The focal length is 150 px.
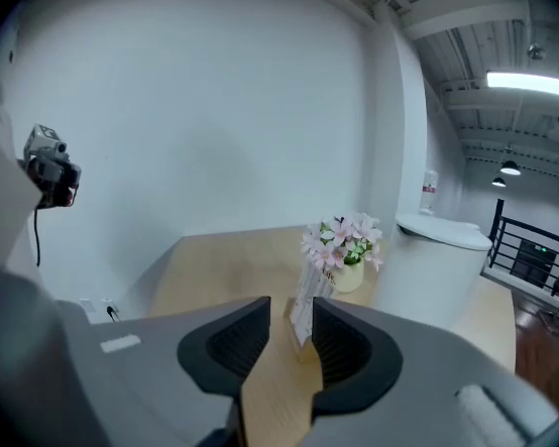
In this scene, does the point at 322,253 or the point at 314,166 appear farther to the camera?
the point at 314,166

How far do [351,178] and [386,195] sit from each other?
28.3 cm

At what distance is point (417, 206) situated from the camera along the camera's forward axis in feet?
3.09

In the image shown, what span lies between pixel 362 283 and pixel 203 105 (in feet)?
2.96

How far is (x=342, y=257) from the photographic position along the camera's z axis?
29.3 cm

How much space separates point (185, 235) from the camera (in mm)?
649

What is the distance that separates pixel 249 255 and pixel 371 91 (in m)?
1.40

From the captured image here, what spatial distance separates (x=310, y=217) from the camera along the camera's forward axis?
872 millimetres

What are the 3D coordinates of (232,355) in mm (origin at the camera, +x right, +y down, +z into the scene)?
(-27, 72, 67)

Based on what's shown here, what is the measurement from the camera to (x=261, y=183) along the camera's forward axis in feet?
2.36

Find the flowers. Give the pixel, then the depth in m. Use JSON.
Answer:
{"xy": [342, 241], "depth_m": 0.271}

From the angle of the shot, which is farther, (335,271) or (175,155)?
(175,155)

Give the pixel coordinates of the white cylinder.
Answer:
(439, 270)

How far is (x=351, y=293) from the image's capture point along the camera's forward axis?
34.2 centimetres

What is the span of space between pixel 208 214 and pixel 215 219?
4.0 centimetres

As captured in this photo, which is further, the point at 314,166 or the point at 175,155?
the point at 314,166

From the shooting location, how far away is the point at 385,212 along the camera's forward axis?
0.91 metres

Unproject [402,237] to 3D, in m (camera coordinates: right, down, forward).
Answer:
(0.138, 0.016, 0.142)

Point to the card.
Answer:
(304, 303)

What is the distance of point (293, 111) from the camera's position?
675mm
